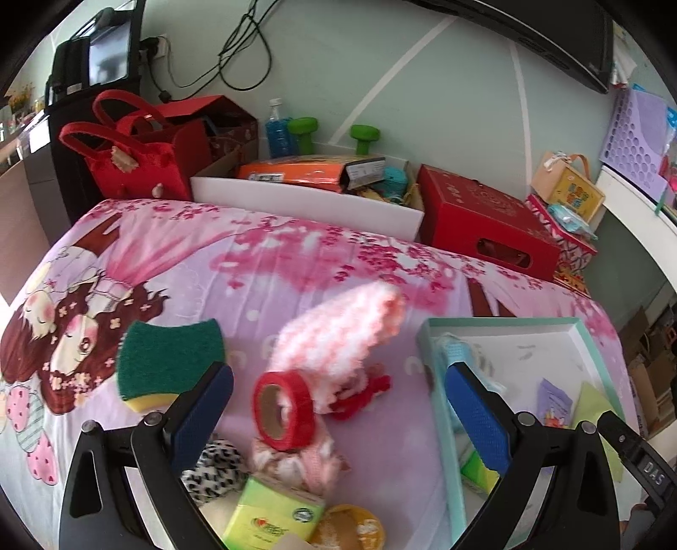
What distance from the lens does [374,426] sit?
0.610 ft

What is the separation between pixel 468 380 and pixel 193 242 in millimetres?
346

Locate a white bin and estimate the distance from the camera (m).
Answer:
(305, 203), 0.389 m

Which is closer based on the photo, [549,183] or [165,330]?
[165,330]

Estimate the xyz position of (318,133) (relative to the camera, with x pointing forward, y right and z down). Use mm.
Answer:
(583, -49, -406)

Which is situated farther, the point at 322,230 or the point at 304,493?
the point at 322,230

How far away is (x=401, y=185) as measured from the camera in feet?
1.762

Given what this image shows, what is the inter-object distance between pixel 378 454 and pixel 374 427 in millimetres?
23

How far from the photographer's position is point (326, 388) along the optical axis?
0.165m

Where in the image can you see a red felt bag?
(127, 157)

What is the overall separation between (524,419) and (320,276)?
0.256m

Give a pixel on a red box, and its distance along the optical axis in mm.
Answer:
[482,220], 416 mm

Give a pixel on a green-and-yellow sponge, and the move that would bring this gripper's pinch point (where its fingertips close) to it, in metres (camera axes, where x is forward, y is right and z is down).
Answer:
(167,364), offset (0.031, -0.129, 0.021)

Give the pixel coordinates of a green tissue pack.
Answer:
[271, 518]

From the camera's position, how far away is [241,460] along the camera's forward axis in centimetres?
14.0

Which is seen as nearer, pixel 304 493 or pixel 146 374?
pixel 304 493

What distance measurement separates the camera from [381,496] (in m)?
0.145

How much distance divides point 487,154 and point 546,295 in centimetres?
42.0

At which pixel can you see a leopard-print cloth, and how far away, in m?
[216, 470], 0.113 m

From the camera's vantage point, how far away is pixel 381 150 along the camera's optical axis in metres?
0.591

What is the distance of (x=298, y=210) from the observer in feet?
1.299

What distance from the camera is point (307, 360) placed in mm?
163

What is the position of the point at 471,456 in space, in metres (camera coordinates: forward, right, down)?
(0.151, 0.103, 0.127)
